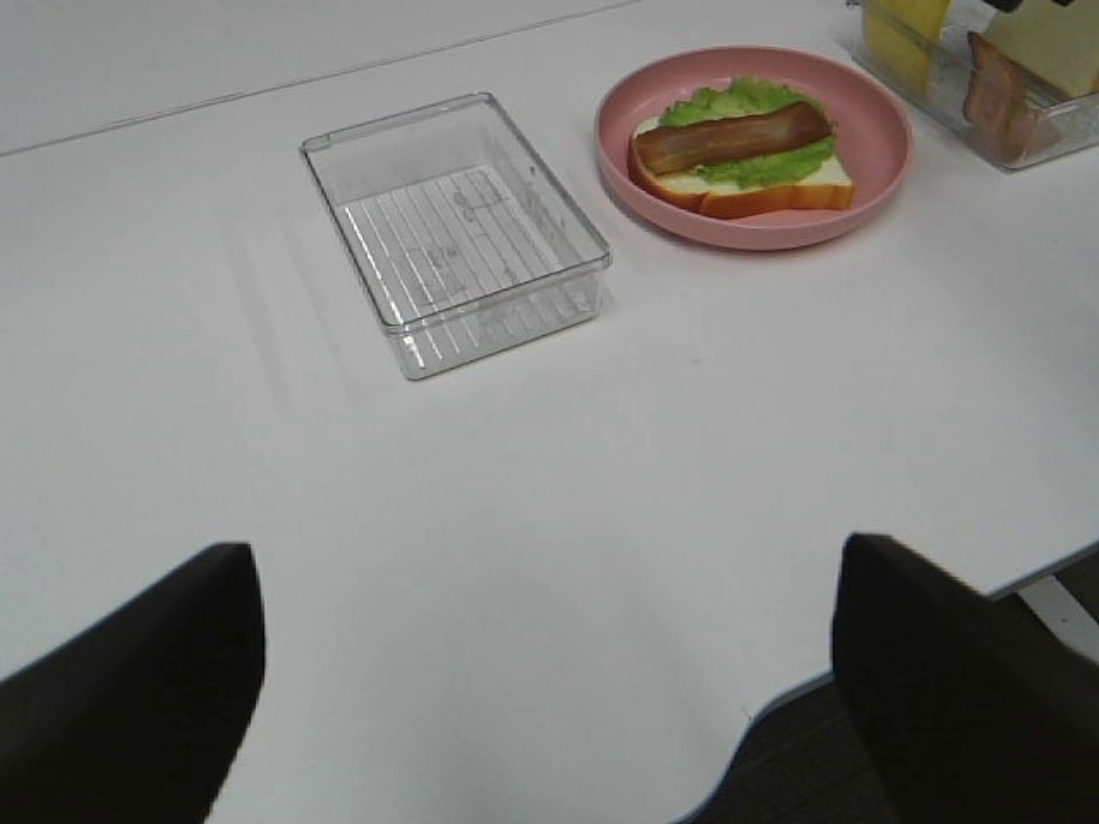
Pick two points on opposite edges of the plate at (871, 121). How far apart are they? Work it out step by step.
Actual span ≈ 20.3 cm
Edge pixels: (596, 148), (910, 148)
Apparent span = 910 − 596 = 314 px
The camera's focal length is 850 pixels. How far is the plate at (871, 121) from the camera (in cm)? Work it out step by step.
Depth = focal length × actual span / apparent span = 850 × 20.3 / 314 = 55.0 cm
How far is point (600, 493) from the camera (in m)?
0.419
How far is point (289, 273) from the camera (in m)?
0.534
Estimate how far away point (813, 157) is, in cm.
55.1
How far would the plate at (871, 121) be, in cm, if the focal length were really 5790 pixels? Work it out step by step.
Depth = focal length × actual span / apparent span = 5790 × 20.3 / 314 = 374.3 cm
